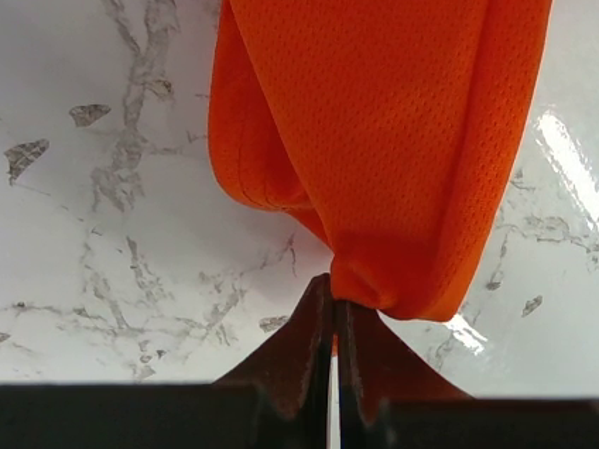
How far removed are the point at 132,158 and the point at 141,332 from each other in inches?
2.43

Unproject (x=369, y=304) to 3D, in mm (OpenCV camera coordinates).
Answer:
(15, 17, 117)

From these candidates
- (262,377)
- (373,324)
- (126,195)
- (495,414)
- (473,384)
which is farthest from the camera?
(473,384)

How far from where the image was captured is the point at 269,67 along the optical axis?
0.105 m

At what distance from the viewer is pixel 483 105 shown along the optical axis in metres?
0.098

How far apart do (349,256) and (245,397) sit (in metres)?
0.082

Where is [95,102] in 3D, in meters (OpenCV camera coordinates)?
(-0.049, -0.030, 0.138)

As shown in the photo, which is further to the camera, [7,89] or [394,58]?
[7,89]

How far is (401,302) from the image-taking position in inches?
4.56

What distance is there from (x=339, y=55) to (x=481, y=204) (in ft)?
0.127

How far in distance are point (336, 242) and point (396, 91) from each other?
34mm

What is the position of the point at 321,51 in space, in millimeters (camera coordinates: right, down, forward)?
(4, -32, 101)

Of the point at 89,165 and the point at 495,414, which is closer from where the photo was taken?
the point at 495,414

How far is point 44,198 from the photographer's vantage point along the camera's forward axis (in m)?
0.149

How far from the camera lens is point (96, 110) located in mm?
139

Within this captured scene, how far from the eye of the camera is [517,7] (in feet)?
0.306

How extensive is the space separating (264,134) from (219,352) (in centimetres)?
9.7

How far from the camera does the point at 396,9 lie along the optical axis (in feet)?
0.317

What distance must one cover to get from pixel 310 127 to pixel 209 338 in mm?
105

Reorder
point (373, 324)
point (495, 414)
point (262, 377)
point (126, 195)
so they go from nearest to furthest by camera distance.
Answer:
point (495, 414), point (262, 377), point (373, 324), point (126, 195)

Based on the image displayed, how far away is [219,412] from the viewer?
3.4cm

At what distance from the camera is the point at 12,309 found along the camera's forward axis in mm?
166
